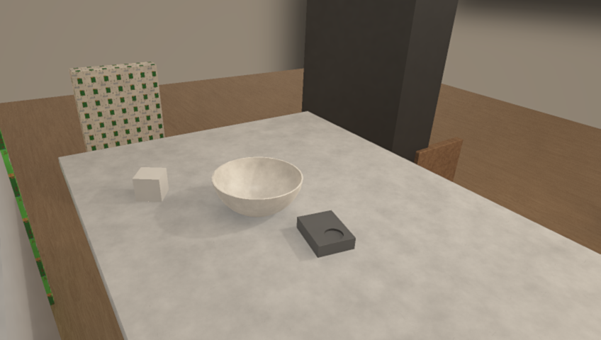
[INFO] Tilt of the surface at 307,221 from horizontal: 0°
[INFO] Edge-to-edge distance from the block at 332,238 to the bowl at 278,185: 3.4 cm
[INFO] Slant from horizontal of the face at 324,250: 90°
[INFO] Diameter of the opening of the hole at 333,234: 3.8 cm
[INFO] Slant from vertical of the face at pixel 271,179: 37°
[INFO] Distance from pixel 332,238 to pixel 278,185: 22.9 cm
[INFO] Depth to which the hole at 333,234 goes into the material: 0.5 cm
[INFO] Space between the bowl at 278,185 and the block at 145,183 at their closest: 11.9 cm
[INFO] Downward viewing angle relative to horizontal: 27°
